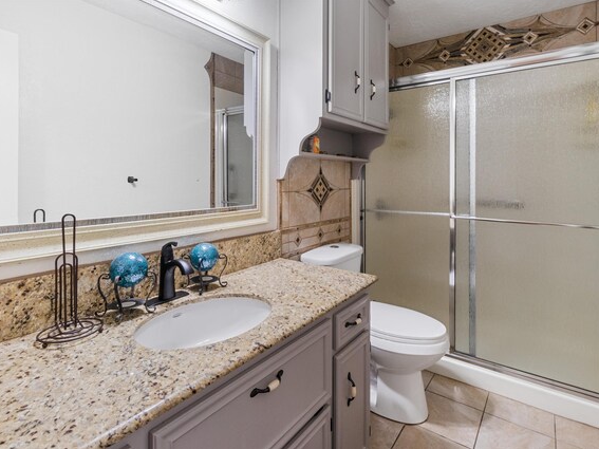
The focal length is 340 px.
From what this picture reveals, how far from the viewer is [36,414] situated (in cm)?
57

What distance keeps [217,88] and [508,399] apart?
7.41ft

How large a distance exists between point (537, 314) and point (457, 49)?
6.07 feet

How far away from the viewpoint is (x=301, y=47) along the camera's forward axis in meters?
1.57

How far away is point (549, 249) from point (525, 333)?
1.66 feet

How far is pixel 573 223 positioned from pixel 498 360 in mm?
904

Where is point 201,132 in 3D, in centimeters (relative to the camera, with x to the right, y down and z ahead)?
(-39, -37, 137)

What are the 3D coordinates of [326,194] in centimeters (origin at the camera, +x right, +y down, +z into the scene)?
(17, -18, 210)

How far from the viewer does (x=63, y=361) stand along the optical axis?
29.6 inches

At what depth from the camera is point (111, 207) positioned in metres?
1.11

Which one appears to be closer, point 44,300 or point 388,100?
point 44,300

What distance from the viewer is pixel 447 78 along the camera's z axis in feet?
6.73

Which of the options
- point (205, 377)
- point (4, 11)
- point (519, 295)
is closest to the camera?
point (205, 377)

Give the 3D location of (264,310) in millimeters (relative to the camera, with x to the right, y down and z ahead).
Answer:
(-117, 290, 1154)

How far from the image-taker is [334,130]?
6.95 ft

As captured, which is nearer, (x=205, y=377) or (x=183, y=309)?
(x=205, y=377)

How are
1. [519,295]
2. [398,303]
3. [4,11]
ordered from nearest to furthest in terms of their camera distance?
1. [4,11]
2. [519,295]
3. [398,303]

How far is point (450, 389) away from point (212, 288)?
164cm

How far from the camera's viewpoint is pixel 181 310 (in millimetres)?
1104

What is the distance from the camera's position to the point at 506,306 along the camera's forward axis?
1.95 m

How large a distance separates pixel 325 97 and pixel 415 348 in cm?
124

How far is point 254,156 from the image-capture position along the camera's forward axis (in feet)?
5.21

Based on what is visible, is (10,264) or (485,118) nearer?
(10,264)
